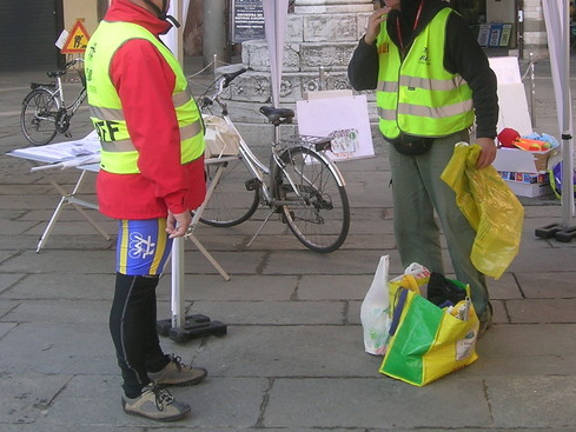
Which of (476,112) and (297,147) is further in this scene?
(297,147)

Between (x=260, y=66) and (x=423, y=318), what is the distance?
7454mm

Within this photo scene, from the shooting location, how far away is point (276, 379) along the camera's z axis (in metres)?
4.05

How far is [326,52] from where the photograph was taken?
10675 mm

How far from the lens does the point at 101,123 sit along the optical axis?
344cm

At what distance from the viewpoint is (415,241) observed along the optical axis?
434 cm

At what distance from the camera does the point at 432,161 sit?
13.5 ft

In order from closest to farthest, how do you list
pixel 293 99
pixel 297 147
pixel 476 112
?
1. pixel 476 112
2. pixel 297 147
3. pixel 293 99

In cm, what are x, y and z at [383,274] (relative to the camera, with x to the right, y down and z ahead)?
(42, 26, 407)

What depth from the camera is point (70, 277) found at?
5663 mm

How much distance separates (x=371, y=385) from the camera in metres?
3.94

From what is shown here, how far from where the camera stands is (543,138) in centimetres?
742

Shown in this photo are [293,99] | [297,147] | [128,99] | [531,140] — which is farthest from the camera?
[293,99]

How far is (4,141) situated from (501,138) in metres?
6.95

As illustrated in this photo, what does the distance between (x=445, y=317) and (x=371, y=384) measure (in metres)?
0.42

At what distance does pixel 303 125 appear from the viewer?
6.50 metres

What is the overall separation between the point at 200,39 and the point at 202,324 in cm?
2094

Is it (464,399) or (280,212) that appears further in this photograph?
(280,212)

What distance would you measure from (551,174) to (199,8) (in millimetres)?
18809

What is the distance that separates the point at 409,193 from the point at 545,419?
1.20 metres

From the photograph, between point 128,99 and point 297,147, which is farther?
point 297,147

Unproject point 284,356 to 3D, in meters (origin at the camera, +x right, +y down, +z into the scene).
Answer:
(-0.01, 0.63, 4.30)

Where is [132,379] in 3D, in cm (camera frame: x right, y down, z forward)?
(-60, 63, 369)
